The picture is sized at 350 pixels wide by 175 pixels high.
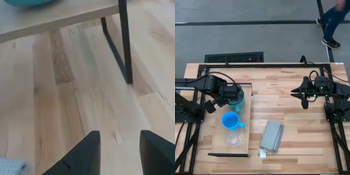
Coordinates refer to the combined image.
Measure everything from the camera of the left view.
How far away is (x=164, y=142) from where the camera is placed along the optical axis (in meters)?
0.09

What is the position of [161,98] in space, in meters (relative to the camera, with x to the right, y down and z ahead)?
(0.121, 0.017, 0.368)

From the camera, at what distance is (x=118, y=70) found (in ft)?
1.44

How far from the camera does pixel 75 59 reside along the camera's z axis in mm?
491

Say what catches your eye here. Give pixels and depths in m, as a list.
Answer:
- shelf [12,22]: 0.328 m

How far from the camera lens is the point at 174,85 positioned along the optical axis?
0.38 m

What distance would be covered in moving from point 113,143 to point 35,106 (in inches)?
6.45

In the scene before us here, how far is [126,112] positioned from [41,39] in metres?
0.32

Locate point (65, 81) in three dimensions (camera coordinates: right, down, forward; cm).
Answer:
(-4.2, -1.2, 44.6)

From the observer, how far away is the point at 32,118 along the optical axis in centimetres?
39.0

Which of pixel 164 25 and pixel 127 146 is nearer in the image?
pixel 127 146

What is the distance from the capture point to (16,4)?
1.109 feet

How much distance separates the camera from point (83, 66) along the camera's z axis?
1.540 feet

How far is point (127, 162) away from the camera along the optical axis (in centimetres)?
29.8

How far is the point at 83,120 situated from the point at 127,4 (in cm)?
40.6

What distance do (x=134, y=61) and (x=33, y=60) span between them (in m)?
0.22

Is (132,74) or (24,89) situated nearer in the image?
(132,74)

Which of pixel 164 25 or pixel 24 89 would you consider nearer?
pixel 24 89
